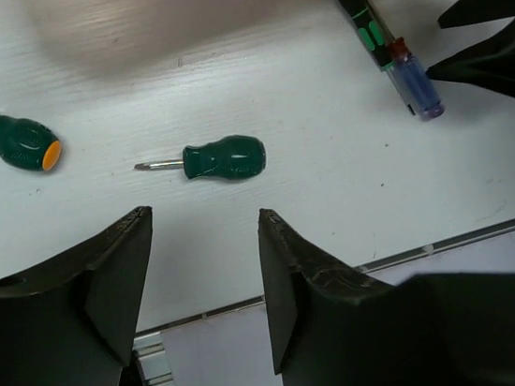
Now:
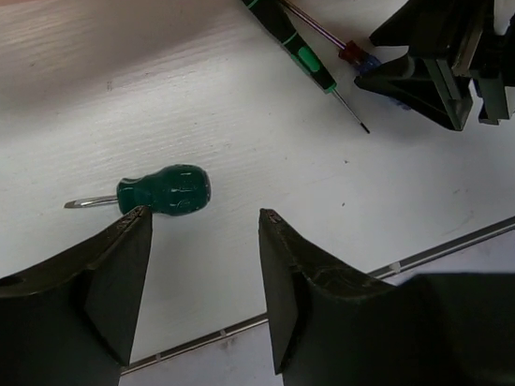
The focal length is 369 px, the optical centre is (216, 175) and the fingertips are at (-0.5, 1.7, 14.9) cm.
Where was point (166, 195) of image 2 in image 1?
[227, 160]
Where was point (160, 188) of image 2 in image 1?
[222, 154]
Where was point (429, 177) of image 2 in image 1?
[466, 165]
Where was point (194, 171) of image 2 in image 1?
[252, 141]
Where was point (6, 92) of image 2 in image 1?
[91, 63]
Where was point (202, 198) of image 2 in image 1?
[259, 165]
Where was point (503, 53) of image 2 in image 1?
out of view
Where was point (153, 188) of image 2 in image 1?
[215, 154]
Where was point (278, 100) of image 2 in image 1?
[332, 82]
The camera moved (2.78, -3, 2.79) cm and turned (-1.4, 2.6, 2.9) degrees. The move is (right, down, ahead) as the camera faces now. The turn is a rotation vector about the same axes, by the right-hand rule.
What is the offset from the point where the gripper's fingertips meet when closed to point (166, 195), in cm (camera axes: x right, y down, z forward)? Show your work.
In image 1: (227, 160)
Lens distortion: small
Corrected for the turn = (227, 160) rotated by (1.4, -2.6, -2.9) degrees = (209, 151)
Shift in y = 151 − 195 = -44 px
Pixels from centre = 151 − 175 = -24 px
Depth = (focal length × move down − pixels from centre × move ahead) ÷ shift = (369 × (-3) − (-24) × 2.79) ÷ (-44) = (-1107 − (-66.96)) ÷ (-44) = -1040.04 ÷ (-44) = 23.6 cm
Right of the camera = (x − centre x) × depth ÷ focal length = (166 − 216) × 23.6 ÷ 369 = -3.2 cm
Down from the camera = (y − centre y) × depth ÷ focal length = (195 − 175) × 23.6 ÷ 369 = 1.3 cm
From the fingertips = (right, down, depth) − fingertips = (-3.2, 1.3, 23.6) − (-0.5, 1.7, 14.9) = (-2.7, -0.4, 8.7) cm
Would the fingertips close on that exact spot? no
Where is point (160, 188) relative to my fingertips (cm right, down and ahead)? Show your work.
In image 1: (222, 154)
Lens distortion: small
Corrected for the turn = (222, 154) rotated by (1.4, -2.6, -2.9) degrees = (204, 145)
Shift in x = 204 − 160 = 44 px
Pixels from centre = 204 − 216 = -12 px
Depth = (focal length × move right − pixels from centre × move ahead) ÷ shift = (369 × 2.78 − (-12) × 2.79) ÷ 44 = (1025.82 − (-33.48)) ÷ 44 = 1059.3 ÷ 44 = 24.1 cm
Right of the camera = (x − centre x) × depth ÷ focal length = (160 − 216) × 24.1 ÷ 369 = -3.7 cm
Down from the camera = (y − centre y) × depth ÷ focal length = (188 − 175) × 24.1 ÷ 369 = 0.8 cm
From the fingertips = (right, down, depth) − fingertips = (-3.7, 0.8, 24.1) − (-0.5, 1.7, 14.9) = (-3.2, -0.9, 9.2) cm
Would the fingertips close on that exact spot? no
